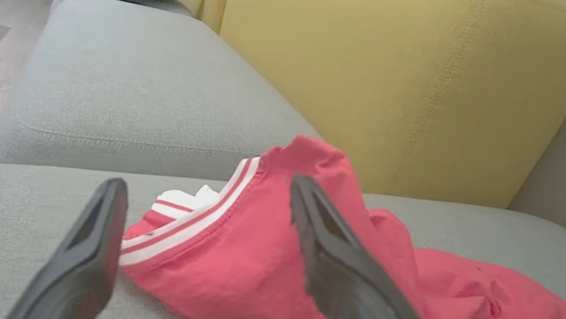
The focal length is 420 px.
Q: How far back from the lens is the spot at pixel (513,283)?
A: 16.1 in
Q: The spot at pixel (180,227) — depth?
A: 10.3 in
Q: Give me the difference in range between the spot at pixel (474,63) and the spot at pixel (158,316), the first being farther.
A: 15.4 in
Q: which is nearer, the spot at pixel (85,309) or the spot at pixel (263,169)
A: the spot at pixel (85,309)
